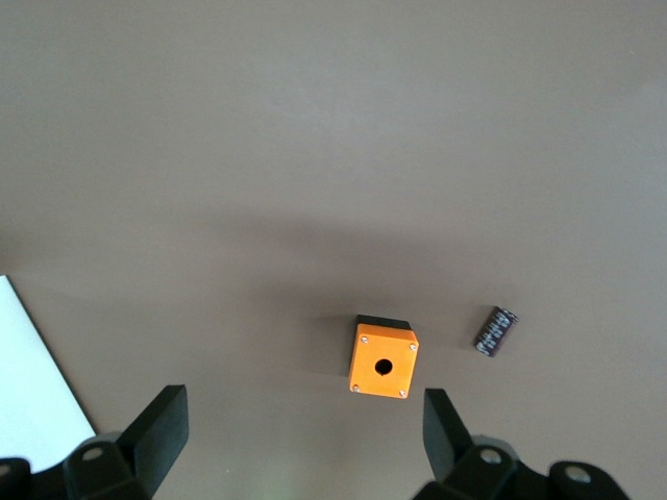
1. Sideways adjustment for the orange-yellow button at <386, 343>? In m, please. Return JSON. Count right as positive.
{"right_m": 0.07}
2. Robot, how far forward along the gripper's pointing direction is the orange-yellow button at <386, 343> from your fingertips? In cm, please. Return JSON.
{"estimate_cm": 31}
